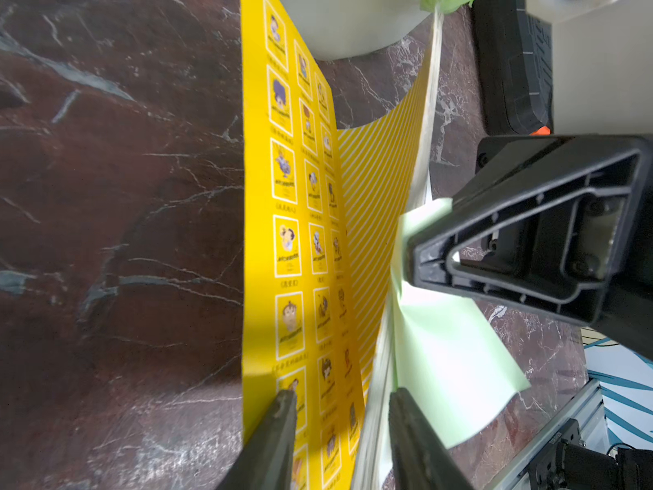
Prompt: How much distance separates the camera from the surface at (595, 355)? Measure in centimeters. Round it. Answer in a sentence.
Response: The estimated depth of the surface at (595, 355) from the camera is 60 centimeters.

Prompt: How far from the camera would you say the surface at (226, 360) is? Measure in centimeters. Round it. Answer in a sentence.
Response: Measured from the camera, the surface at (226, 360) is 18 centimeters away.

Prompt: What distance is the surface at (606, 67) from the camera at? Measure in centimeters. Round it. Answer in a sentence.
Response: Measured from the camera, the surface at (606, 67) is 10 centimeters away.

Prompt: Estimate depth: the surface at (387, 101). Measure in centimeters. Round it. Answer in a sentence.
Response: From the lens, the surface at (387, 101) is about 30 centimeters away.

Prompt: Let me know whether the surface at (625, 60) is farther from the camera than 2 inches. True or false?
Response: true

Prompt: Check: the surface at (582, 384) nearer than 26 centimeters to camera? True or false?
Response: false

